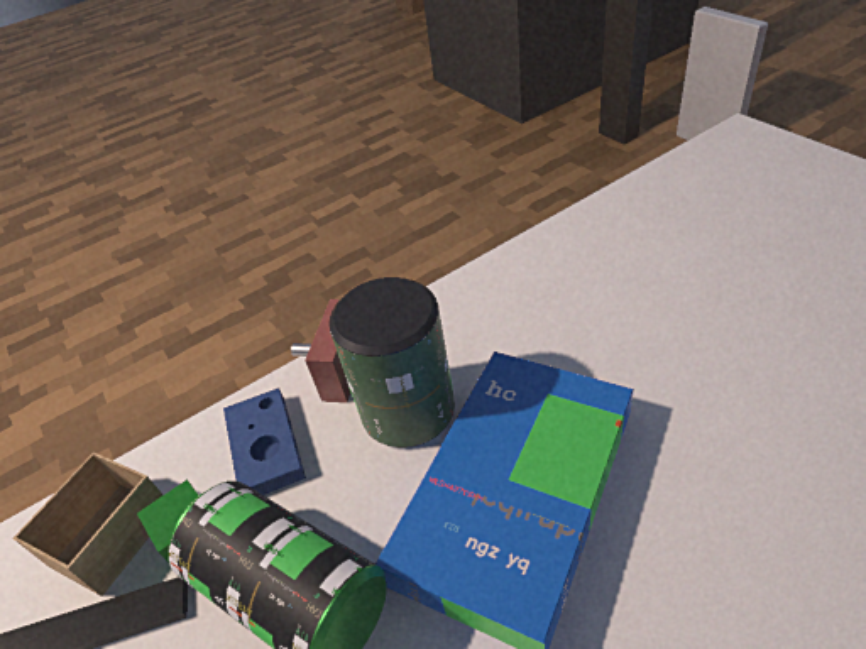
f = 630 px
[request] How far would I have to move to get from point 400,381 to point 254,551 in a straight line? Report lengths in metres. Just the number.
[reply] 0.134
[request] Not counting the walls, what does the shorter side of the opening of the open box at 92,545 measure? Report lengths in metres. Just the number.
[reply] 0.050
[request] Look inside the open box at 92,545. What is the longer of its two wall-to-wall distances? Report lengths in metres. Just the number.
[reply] 0.067
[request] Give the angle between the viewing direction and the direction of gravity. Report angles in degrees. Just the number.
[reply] 46
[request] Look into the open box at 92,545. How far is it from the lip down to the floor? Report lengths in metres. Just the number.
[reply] 0.041
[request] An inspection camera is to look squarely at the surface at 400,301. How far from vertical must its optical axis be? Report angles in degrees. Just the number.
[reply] 0
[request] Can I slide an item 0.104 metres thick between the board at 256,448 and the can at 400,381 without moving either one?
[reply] nope
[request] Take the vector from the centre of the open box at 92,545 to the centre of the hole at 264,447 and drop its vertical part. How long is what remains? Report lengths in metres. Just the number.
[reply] 0.120
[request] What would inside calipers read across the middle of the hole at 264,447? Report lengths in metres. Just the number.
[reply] 0.023
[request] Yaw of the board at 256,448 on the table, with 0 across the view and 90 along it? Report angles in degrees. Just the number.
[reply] 69
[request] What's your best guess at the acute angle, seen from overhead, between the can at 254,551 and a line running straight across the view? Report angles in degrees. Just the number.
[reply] 33
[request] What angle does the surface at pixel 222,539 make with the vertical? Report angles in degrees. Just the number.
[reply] 77
